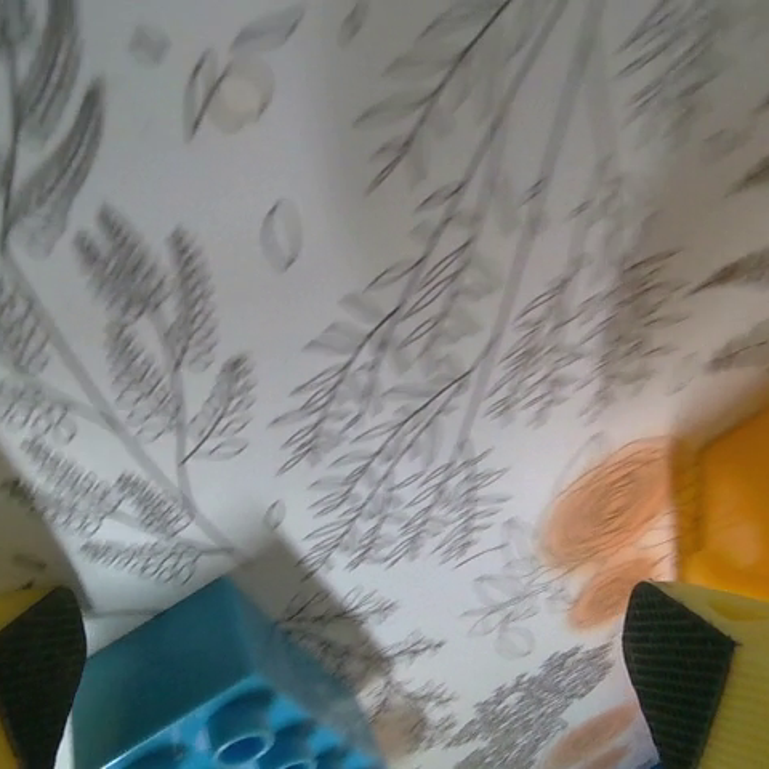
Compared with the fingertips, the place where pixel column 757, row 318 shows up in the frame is higher.
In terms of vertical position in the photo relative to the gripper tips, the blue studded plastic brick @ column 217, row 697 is further down.
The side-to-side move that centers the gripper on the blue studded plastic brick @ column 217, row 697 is 0.02 m left.
